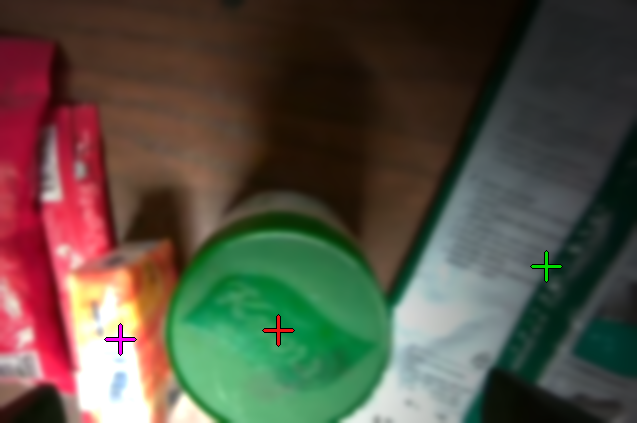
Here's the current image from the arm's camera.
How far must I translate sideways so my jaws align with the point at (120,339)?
left by 53 mm
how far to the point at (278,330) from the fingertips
37 mm
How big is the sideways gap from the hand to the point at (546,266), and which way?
right by 119 mm
